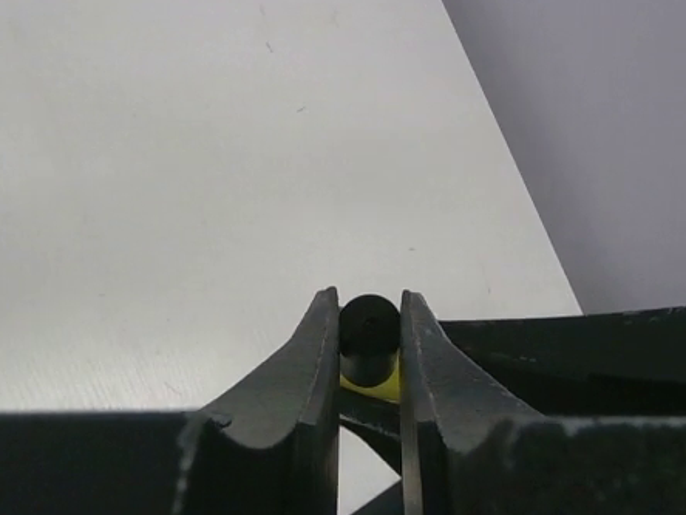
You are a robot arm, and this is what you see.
Q1. Give me the depth of the white table near 115,87. In cm, please. Format: JSON
A1. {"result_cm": 48.6}

Q2. What depth would a depth sensor at the camera report for the spot at pixel 640,93? In cm, please. Format: JSON
A2. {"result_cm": 65.4}

Q3. Range to the small black cap near 370,327? In cm, please. Format: JSON
A3. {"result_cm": 13.8}

Q4. From where the camera is, is the spot at pixel 112,260 the more distant one compared to the spot at pixel 317,450? Format: JSON
A4. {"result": true}

Q5. Give me the depth of the spot at pixel 249,2. In cm, please. Format: JSON
A5. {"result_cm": 58.7}

Q6. Distance between the white table near 115,87 and the small black cap near 370,327 please
In cm, please. Format: JSON
A6. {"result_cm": 42.3}

Q7. Is distance camera to the spot at pixel 164,257 smaller than 20 cm? Format: JSON
A7. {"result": false}

